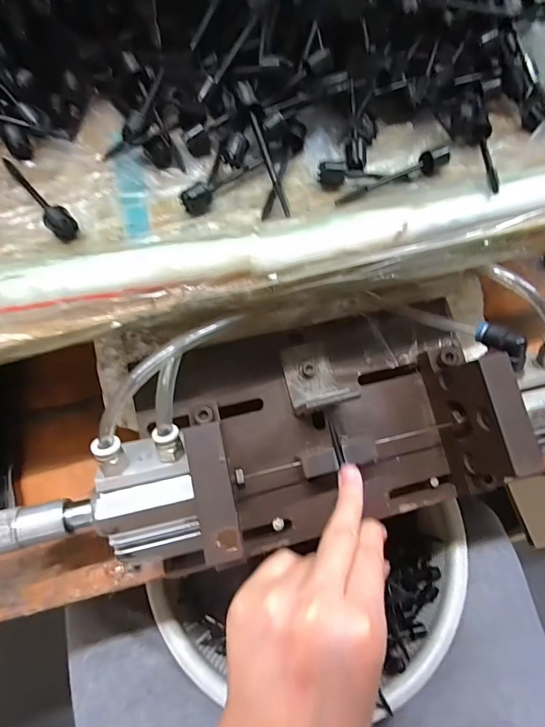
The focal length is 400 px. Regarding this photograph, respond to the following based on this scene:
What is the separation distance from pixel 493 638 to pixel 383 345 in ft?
1.08

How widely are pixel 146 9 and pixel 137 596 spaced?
1.733 feet

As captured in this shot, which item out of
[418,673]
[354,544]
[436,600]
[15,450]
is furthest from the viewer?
[436,600]

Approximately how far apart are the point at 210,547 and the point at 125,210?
0.666 feet

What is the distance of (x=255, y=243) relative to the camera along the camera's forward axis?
0.22 metres

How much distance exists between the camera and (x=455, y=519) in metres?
0.47

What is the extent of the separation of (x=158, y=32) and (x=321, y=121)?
141 millimetres

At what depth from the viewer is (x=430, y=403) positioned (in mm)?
301

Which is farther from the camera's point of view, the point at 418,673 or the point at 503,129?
the point at 418,673

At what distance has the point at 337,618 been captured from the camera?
0.16 m

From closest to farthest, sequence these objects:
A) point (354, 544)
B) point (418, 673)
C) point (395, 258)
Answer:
point (354, 544), point (395, 258), point (418, 673)

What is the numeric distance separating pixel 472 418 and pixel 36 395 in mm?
333

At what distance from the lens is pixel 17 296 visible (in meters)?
0.20

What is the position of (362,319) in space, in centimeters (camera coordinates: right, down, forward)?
(6.9, -3.3, 30.8)

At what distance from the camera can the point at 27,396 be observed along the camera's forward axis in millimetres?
329

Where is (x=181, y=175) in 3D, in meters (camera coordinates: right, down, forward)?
(-0.061, -0.126, 0.269)

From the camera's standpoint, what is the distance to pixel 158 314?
0.21 metres

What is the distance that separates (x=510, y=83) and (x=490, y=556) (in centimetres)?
47.6

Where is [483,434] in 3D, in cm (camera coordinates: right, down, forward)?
(13.0, 4.3, 24.6)

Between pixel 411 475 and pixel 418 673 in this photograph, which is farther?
pixel 418 673

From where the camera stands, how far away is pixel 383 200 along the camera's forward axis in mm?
245

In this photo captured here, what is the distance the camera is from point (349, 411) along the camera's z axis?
293mm

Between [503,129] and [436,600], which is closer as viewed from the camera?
[503,129]
